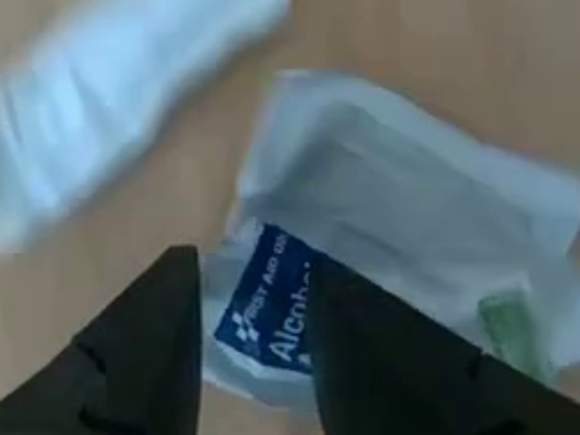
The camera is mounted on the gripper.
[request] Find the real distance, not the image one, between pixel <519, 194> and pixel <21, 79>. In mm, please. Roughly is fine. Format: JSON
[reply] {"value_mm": 74}
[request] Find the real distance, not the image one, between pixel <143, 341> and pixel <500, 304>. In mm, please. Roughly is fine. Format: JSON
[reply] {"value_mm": 59}
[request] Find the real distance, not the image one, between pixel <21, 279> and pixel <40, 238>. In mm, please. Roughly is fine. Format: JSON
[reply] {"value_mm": 7}
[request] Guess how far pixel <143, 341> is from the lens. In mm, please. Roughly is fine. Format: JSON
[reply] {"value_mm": 78}
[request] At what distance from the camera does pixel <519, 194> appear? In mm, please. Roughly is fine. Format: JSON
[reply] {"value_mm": 112}
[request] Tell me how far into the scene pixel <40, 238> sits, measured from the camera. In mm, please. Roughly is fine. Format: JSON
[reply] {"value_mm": 110}
